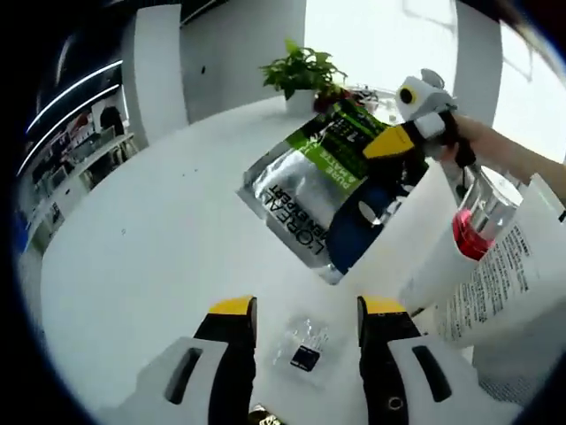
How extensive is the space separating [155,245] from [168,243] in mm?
29

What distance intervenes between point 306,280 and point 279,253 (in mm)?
49

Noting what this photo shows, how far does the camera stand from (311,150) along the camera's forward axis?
144mm

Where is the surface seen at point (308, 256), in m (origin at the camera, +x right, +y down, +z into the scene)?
(0.005, 0.026, 0.128)

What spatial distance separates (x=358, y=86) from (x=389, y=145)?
156.9cm

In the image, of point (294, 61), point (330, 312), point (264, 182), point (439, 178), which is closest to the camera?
point (264, 182)

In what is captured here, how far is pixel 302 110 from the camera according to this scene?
0.74 m

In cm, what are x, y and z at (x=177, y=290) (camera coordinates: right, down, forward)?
(-15.4, 8.9, 18.2)

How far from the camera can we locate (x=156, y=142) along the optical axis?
2.112ft

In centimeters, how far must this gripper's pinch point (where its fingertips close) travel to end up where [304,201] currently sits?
6.4

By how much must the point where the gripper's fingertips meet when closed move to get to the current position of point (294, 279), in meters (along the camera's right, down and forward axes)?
(-0.006, 0.018, 0.080)

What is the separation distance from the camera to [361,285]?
0.20m

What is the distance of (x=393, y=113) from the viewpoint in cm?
102.6

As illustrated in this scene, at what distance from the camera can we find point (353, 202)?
0.14 m

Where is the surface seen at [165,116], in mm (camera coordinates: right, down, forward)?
(-1793, -1348, 1707)

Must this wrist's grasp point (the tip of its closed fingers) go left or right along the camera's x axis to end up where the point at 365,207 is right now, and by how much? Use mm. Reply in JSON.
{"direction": "right", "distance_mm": 51}

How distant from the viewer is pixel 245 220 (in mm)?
271

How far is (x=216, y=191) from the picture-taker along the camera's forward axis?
1.070ft

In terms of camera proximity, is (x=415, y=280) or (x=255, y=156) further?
(x=255, y=156)

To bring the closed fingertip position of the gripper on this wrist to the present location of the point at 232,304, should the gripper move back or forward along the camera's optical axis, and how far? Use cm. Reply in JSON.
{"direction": "back", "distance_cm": 3.3}

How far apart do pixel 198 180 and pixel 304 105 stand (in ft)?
1.98

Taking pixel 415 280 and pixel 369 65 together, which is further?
pixel 369 65

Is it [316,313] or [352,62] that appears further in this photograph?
[352,62]

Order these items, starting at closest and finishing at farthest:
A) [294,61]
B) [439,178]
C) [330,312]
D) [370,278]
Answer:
[330,312] < [370,278] < [439,178] < [294,61]

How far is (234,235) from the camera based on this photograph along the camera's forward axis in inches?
9.87

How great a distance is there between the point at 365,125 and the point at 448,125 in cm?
9.5

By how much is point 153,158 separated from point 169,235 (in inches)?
19.29
